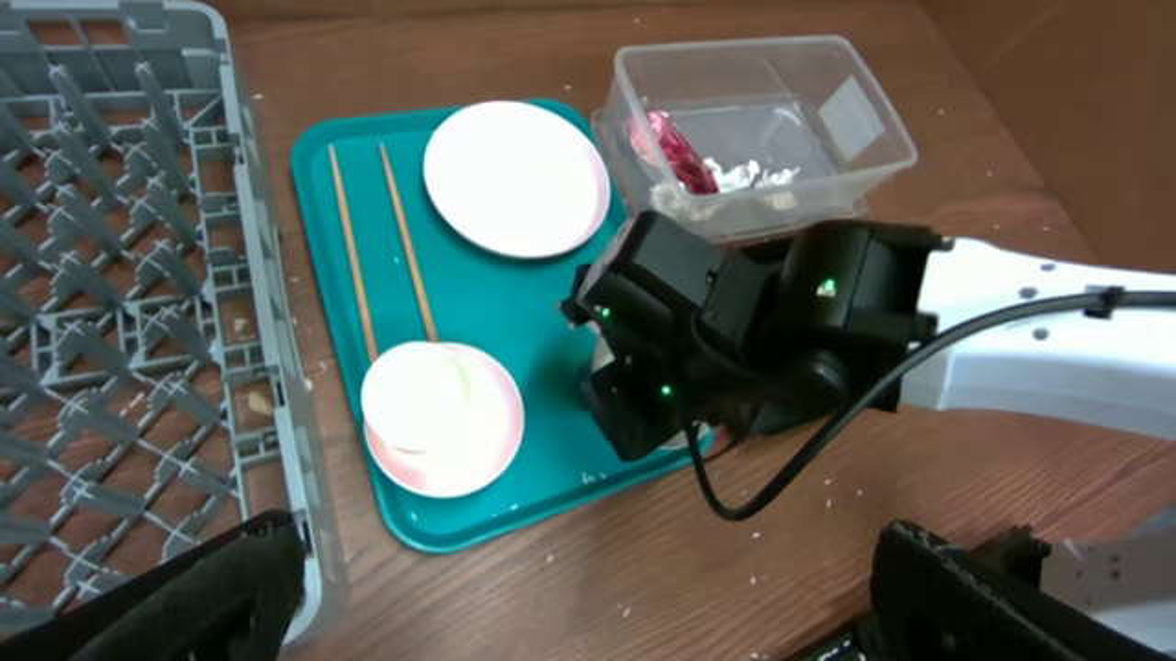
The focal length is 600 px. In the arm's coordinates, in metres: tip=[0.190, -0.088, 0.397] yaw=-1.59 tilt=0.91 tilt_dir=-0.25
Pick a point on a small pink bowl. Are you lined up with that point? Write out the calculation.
Small pink bowl: at (443, 474)
Where the gripper would land, going straight down: (432, 586)
Offset right in the image ≈ -0.003 m
Offset up in the image ≈ 0.076 m
Image right, in the arm's axes = (cos(yaw), sin(yaw)) = (cos(-1.59), sin(-1.59)) = (-0.019, -1.000)
Image up, in the arm's axes = (-sin(yaw), cos(yaw)) = (1.000, -0.019)
Move = offset right × image right + offset up × image up = -0.003 × (-0.019, -1.000) + 0.076 × (1.000, -0.019) = (0.076, 0.002) m
Target = tip + move = (0.190, -0.088) + (0.076, 0.002) = (0.266, -0.086) m
Distance to move = √(0.076² + 0.002²) = 0.076 m
Lined up (within 0.02 m)? 0.076 ≥ 0.02, so no
